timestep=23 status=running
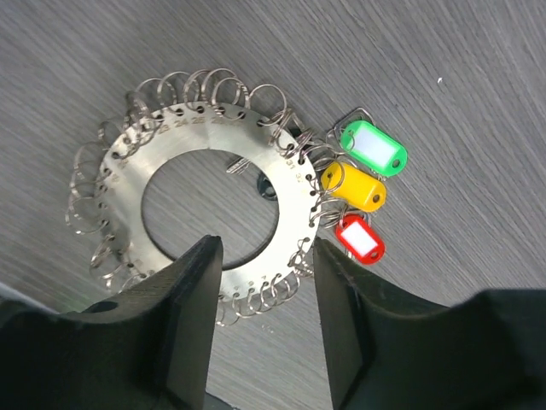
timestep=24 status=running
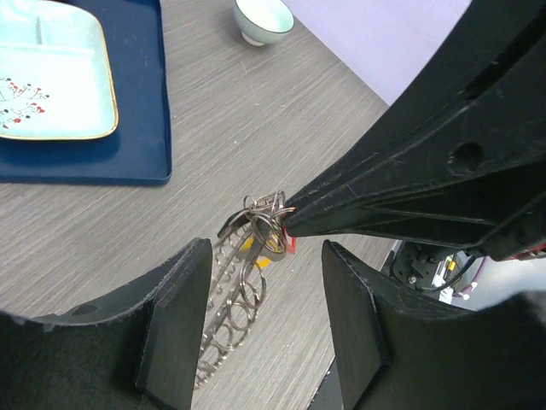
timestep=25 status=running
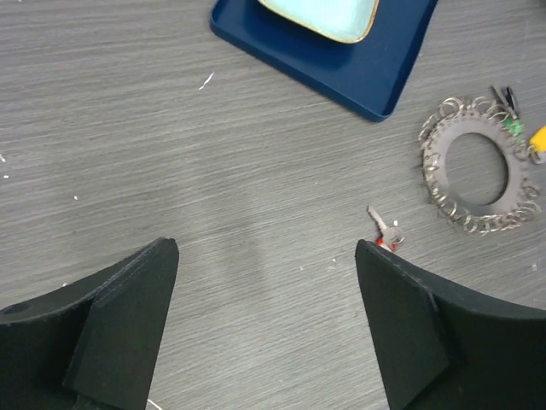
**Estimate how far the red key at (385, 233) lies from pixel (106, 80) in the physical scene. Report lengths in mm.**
302 mm

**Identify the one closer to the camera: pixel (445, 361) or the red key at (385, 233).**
pixel (445, 361)

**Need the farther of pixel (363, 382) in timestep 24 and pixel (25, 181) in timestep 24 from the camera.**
pixel (25, 181) in timestep 24

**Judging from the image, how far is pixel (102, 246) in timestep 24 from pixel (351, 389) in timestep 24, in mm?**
324 mm

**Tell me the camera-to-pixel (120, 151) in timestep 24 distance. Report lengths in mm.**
404 mm

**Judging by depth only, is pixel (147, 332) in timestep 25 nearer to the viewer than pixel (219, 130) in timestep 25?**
yep

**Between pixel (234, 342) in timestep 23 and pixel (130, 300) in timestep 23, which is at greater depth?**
pixel (234, 342) in timestep 23

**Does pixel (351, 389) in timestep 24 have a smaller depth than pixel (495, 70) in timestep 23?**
yep

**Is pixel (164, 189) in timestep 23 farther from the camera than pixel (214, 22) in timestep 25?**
nope

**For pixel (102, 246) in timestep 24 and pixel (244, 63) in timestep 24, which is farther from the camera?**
pixel (244, 63) in timestep 24

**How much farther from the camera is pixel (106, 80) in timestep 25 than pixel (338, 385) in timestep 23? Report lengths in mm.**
201 mm

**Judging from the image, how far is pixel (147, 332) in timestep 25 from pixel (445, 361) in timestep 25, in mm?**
91 mm

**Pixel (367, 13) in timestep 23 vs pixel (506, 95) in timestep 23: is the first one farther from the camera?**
nope

